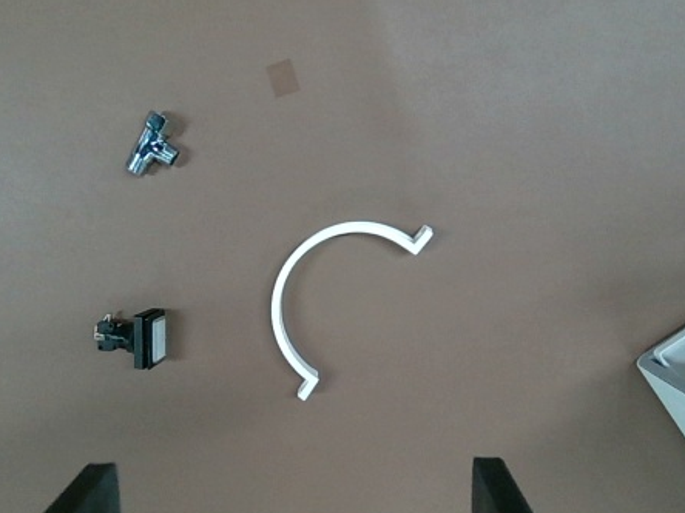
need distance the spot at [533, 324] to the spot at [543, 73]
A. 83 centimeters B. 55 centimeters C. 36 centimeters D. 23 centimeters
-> D.
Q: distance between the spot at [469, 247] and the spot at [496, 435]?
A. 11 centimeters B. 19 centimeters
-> B.
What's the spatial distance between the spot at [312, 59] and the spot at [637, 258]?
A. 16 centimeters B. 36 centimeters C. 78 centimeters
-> B.
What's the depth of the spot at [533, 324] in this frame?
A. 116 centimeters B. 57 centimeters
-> B.
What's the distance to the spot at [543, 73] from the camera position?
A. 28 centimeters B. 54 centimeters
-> B.
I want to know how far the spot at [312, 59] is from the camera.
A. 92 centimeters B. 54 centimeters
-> B.
